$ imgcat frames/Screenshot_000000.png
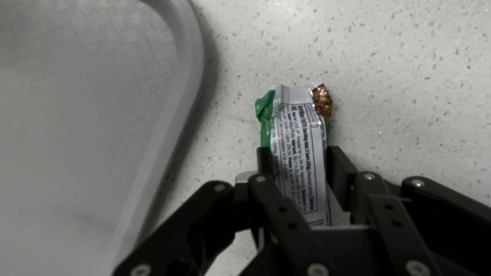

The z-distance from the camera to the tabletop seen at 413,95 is 18 cm.
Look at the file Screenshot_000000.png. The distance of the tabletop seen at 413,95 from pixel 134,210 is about 19 cm.
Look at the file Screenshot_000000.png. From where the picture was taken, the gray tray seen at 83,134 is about 19 cm away.
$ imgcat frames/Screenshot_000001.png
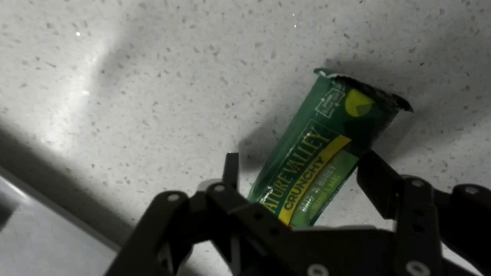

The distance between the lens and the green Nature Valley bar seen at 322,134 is 14 cm.
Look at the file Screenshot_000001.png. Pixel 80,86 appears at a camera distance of 15 cm.
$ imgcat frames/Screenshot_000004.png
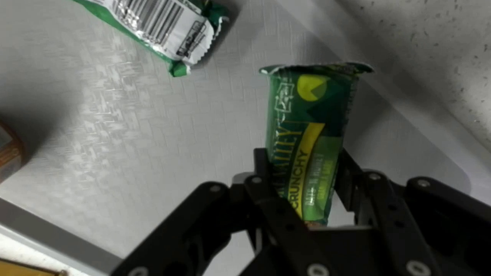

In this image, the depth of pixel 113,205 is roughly 24 cm.
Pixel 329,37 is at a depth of 17 cm.
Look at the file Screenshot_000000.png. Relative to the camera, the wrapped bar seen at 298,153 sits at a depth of 16 cm.
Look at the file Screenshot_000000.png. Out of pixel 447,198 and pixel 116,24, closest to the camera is pixel 447,198.
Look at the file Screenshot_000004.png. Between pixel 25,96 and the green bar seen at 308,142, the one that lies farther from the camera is pixel 25,96.
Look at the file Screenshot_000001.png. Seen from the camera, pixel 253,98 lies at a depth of 15 cm.
